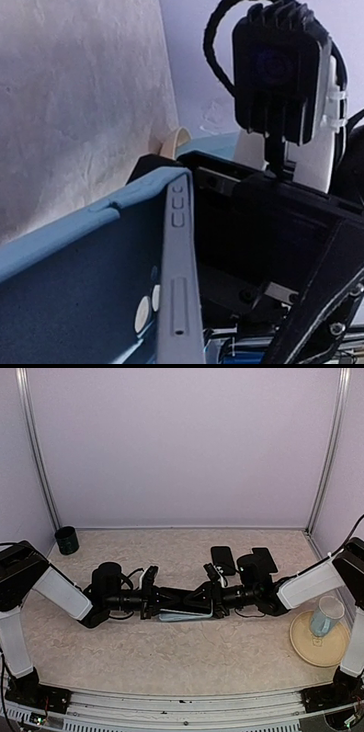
Compare the surface at x=290, y=159 with the surface at x=328, y=347: which one is closer to the camera? Answer: The surface at x=328, y=347
Tell me the distance from the viewpoint to the surface at x=341, y=236. Measure in centimetres. Roughly is fine. Answer: Roughly 14 cm
Tell me the distance between the camera and the surface at x=15, y=91. Measure in centimetres. Roughly is fine. Answer: Roughly 20 cm
From where this photo was taken, how far away is the surface at x=90, y=117, in centimetres? Roughly is fine. Answer: Roughly 30 cm
Compare the depth of the surface at x=275, y=38 and the surface at x=357, y=40. Which is farther? Answer: The surface at x=357, y=40
What is the Euclidean distance between the surface at x=290, y=159 and the surface at x=275, y=38, in centimetres? Roughly is fine. Answer: Roughly 7 cm
